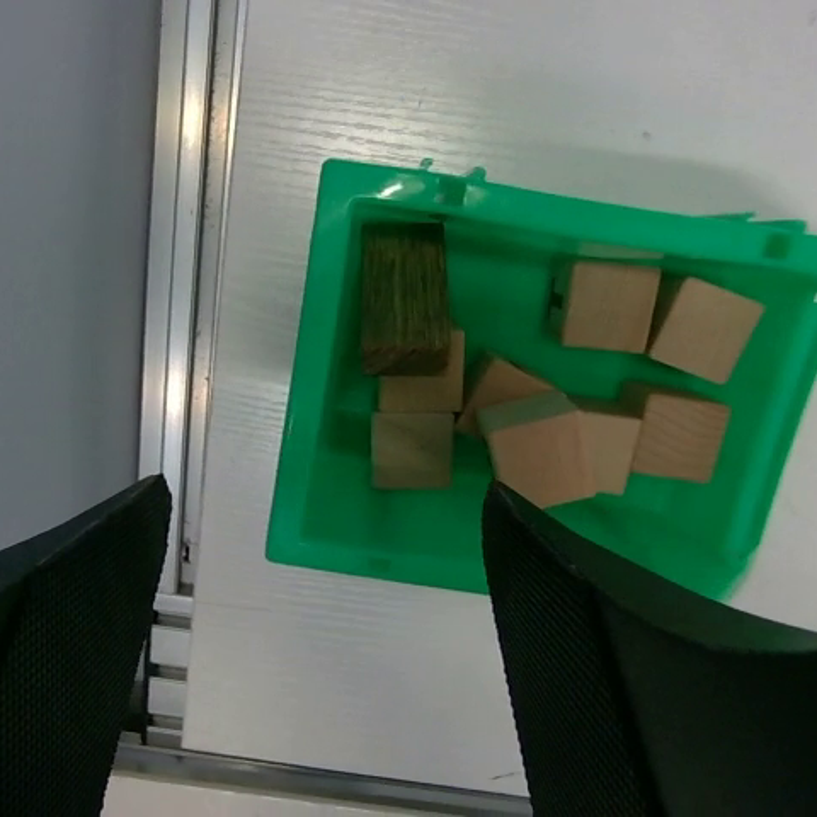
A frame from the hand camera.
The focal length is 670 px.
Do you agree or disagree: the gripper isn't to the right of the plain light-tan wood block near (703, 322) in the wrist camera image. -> Agree.
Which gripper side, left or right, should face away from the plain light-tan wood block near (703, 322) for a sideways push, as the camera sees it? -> Left.
